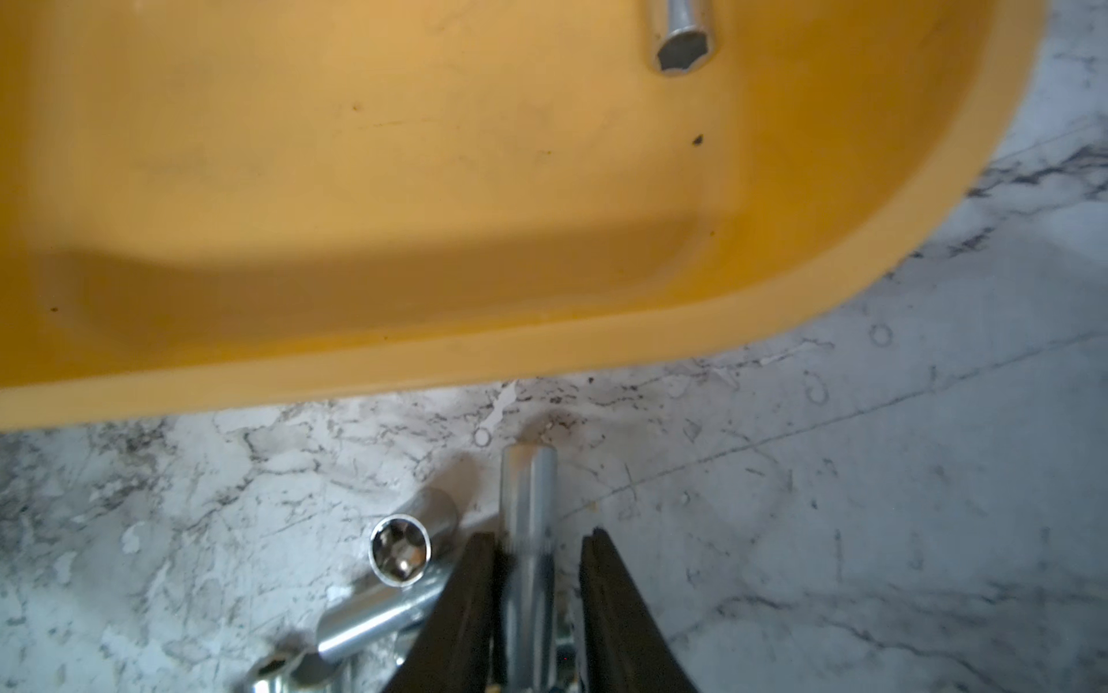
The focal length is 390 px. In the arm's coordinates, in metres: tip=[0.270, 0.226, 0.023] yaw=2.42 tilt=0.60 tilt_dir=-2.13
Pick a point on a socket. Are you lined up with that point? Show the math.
Socket: pixel (528, 509)
Spot straight below the gripper: (543, 559)
Error right in the image ~ -0.003 m
Error up in the image ~ 0.014 m
Image right, in the arm's axes = (cos(yaw), sin(yaw)) = (cos(2.42), sin(2.42)) = (-0.751, 0.661)
Image up, in the arm's axes = (-sin(yaw), cos(yaw)) = (-0.661, -0.751)
Move = error right * image right + error up * image up = -0.003 * (-0.751, 0.661) + 0.014 * (-0.661, -0.751) = (-0.007, -0.012) m
New position = tip + move = (0.270, 0.226) + (-0.007, -0.012) = (0.263, 0.214) m
Length of the move = sqrt((-0.007)**2 + (-0.012)**2) = 0.014 m
Lined up (within 0.02 m)? 0.014 < 0.02, so yes
